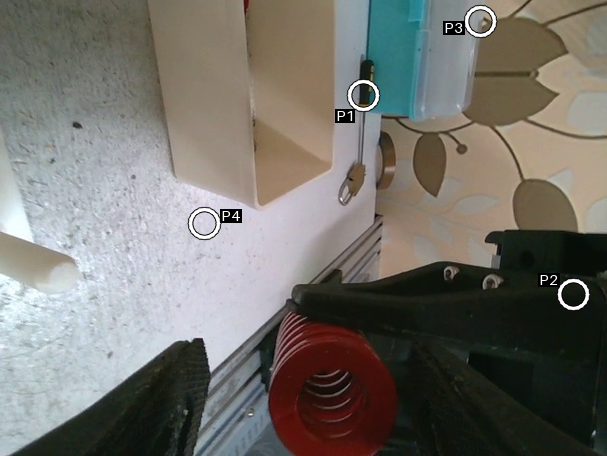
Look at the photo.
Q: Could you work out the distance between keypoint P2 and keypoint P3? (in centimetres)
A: Straight line: 50.9 cm.
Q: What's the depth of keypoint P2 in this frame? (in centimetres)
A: It's 9.4 cm away.
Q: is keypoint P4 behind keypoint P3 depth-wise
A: no
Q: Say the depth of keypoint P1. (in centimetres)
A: It's roughly 50.8 cm from the lens.
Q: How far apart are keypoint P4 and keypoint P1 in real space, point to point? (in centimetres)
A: ~32.7 cm
